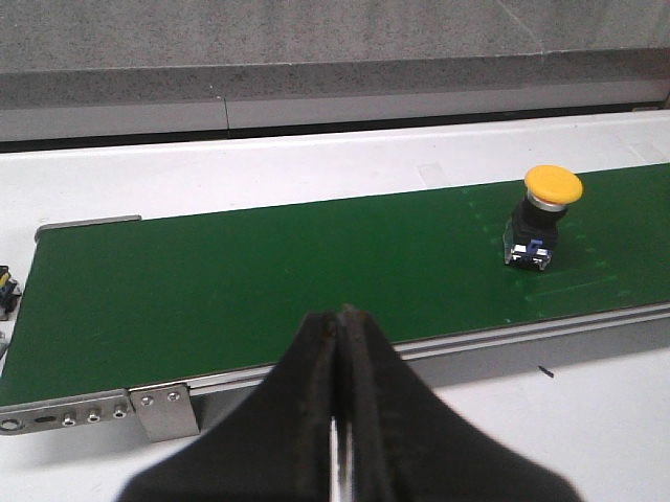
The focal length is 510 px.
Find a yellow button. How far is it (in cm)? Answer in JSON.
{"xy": [552, 183], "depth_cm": 36.5}
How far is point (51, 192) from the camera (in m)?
0.533
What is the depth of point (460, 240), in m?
0.415
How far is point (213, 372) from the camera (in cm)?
32.1
